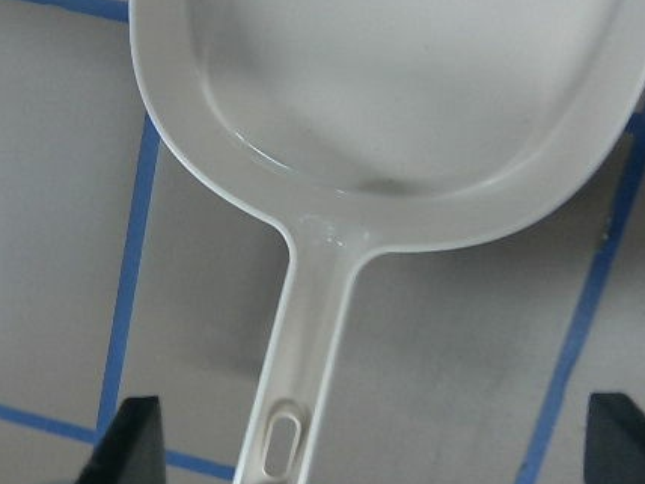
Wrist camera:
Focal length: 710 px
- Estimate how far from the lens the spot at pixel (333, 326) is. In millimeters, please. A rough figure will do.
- ~326 mm
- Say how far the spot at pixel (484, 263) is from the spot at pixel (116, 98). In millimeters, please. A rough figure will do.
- ~207 mm
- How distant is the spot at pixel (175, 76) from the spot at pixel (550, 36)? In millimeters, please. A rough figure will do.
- ~180 mm
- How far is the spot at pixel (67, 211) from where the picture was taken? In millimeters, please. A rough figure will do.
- ~381 mm
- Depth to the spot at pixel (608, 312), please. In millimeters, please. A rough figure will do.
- ~361 mm
